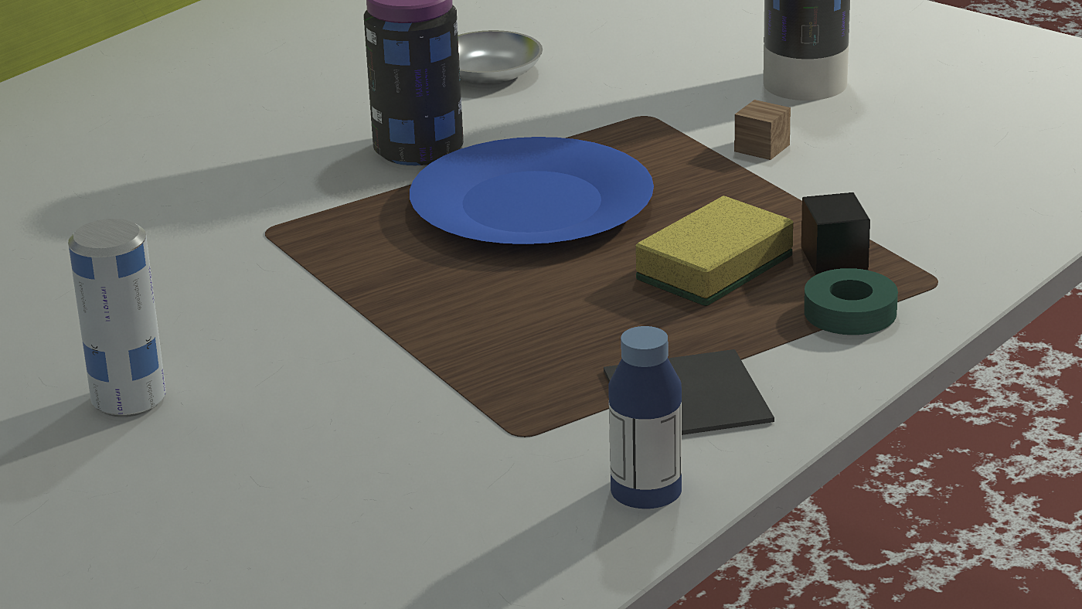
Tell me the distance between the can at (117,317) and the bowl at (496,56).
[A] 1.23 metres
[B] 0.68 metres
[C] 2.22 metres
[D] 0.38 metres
B
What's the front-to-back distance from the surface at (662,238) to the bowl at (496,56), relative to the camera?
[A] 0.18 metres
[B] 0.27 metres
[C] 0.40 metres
C
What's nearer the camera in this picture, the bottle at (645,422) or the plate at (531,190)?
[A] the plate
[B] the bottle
B
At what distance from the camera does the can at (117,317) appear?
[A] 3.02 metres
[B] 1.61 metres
B
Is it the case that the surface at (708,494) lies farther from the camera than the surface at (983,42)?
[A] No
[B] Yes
A
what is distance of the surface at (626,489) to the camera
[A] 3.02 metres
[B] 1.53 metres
B
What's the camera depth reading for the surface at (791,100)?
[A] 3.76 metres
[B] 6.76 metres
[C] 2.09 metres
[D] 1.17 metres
C
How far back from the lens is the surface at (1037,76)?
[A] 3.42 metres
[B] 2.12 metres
B
